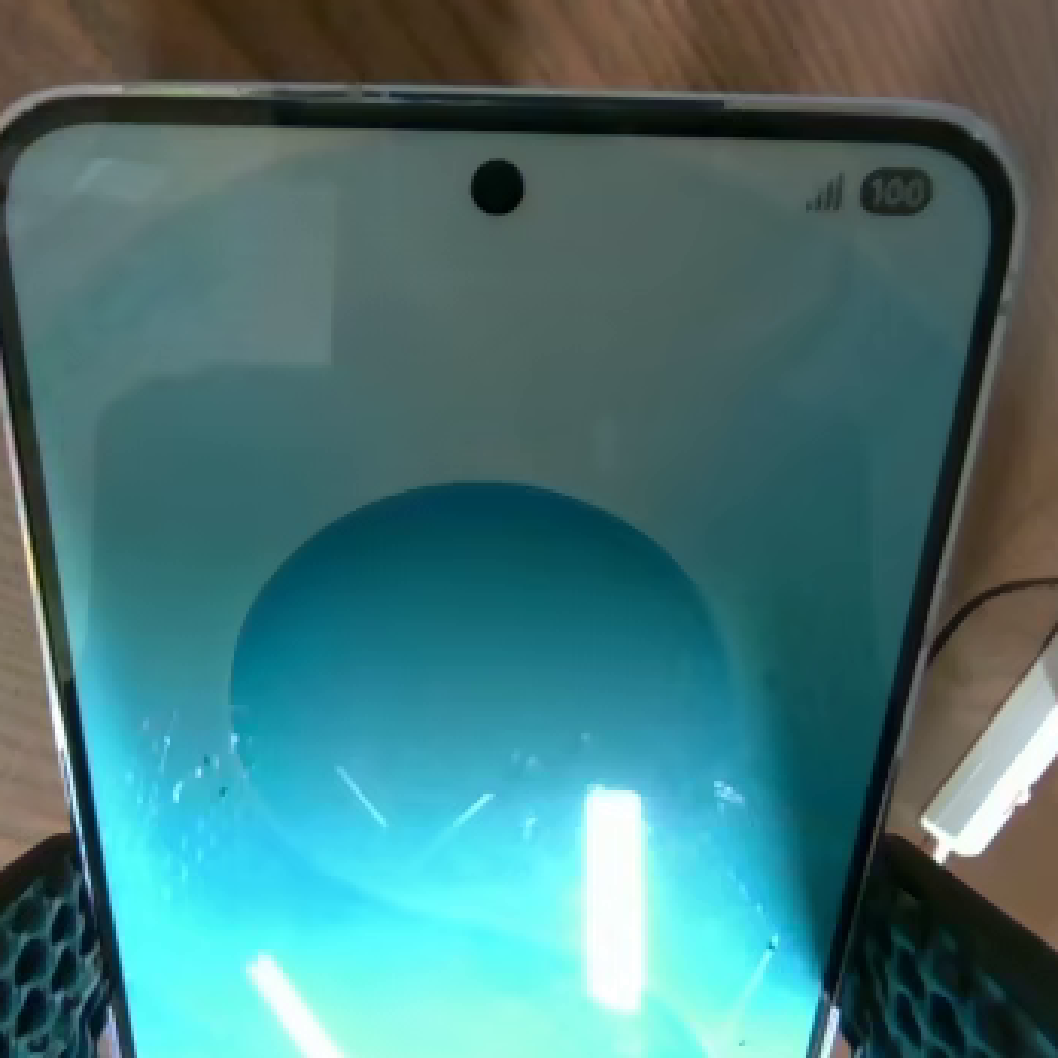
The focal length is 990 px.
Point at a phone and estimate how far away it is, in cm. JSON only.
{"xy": [497, 366], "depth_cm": 6.9}
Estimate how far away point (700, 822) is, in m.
0.084
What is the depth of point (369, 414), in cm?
7.1
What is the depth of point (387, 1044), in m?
0.098
